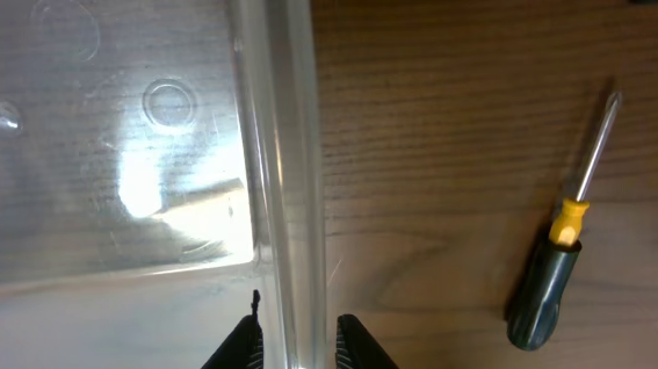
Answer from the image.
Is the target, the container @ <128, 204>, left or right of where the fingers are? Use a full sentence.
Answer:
To line up with the container @ <128, 204>, the gripper must shift left.
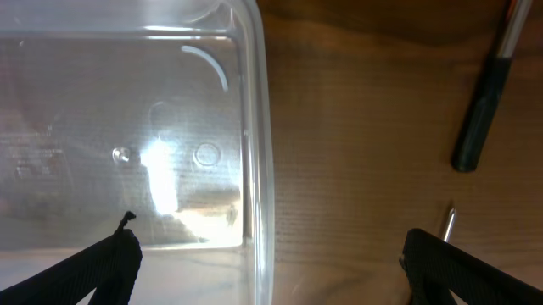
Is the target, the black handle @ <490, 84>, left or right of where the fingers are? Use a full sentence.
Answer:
To line up with the black handle @ <490, 84>, the gripper must shift right.
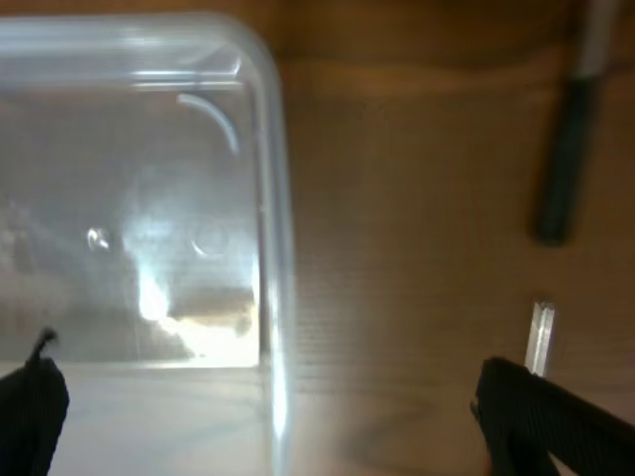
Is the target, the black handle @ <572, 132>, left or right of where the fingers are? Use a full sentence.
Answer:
To line up with the black handle @ <572, 132>, the gripper must shift right.
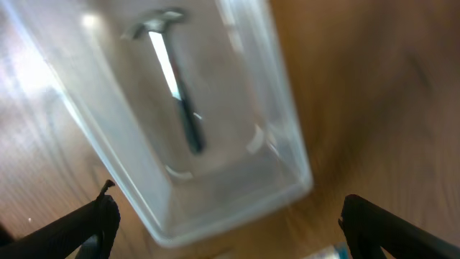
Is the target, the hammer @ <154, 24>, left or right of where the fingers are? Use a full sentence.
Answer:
To line up with the hammer @ <154, 24>, the gripper must shift left.
